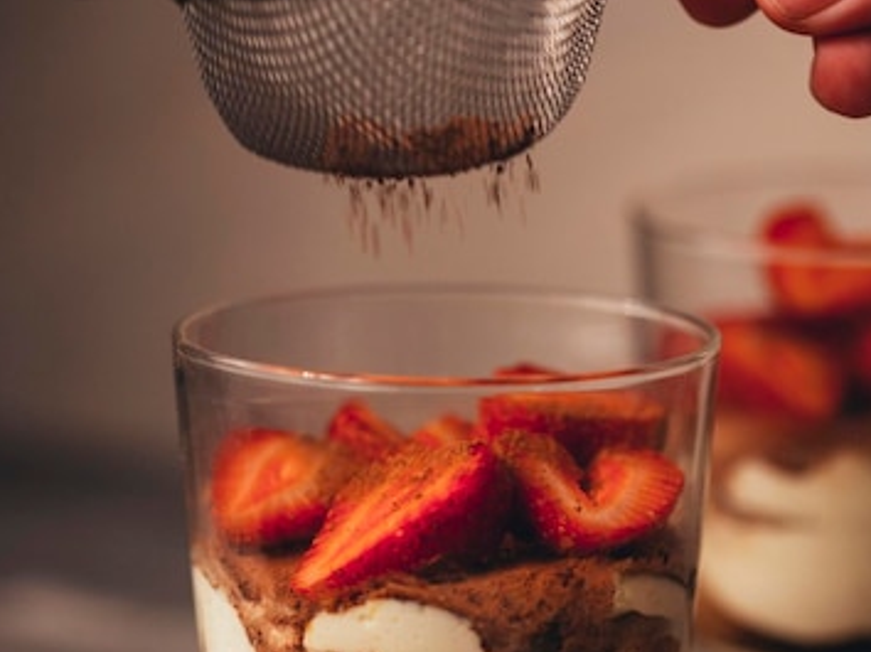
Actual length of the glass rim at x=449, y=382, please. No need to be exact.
9cm
